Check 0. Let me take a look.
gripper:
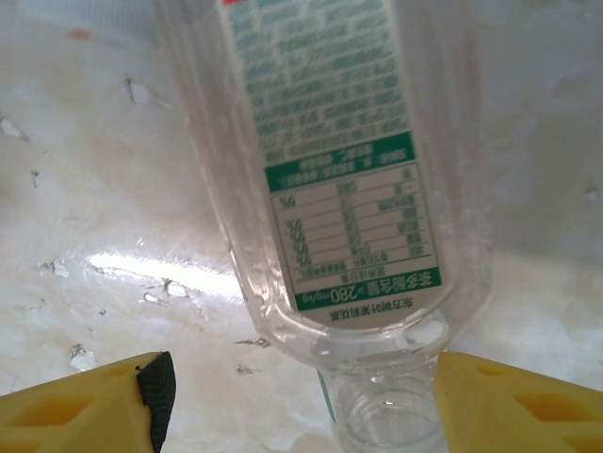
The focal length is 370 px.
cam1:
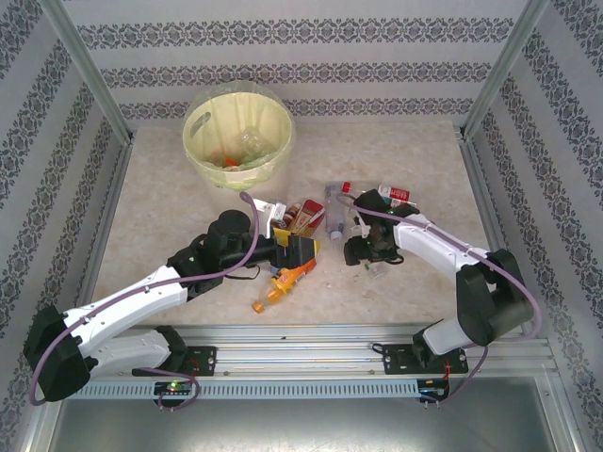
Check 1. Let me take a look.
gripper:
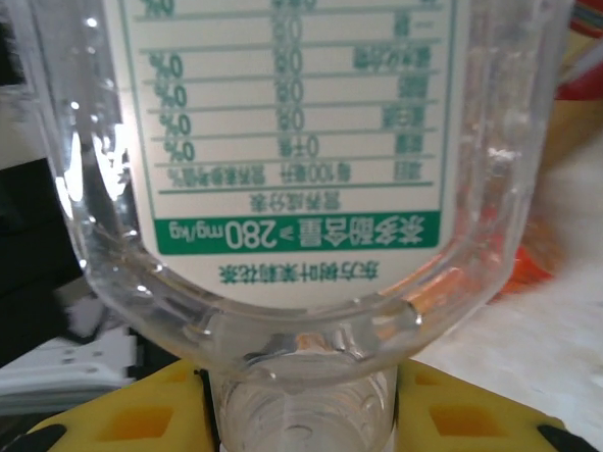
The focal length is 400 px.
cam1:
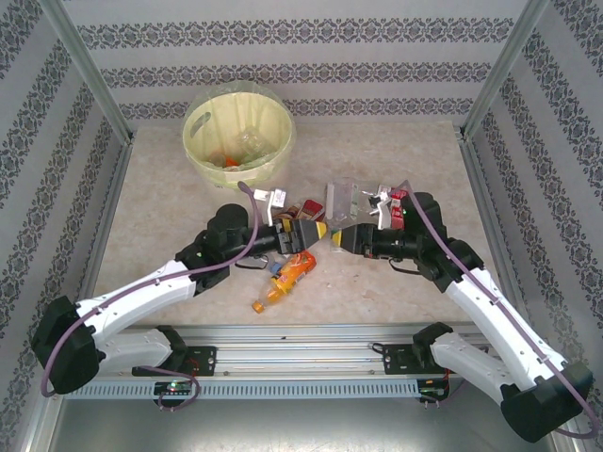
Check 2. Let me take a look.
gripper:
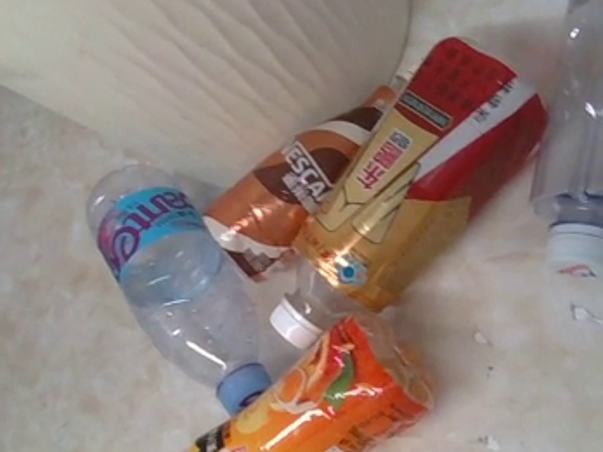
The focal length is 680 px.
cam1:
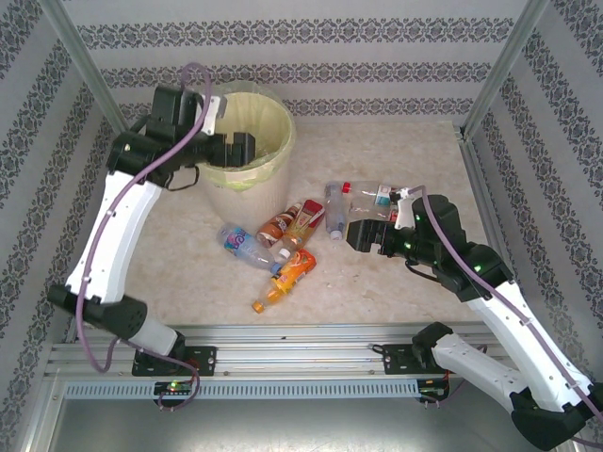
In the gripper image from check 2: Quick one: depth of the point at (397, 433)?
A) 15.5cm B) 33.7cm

B

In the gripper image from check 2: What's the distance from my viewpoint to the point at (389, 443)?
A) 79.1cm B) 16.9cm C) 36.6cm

C

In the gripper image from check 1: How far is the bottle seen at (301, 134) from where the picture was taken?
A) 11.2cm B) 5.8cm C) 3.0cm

B

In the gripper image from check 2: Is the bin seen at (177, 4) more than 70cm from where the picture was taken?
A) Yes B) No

B

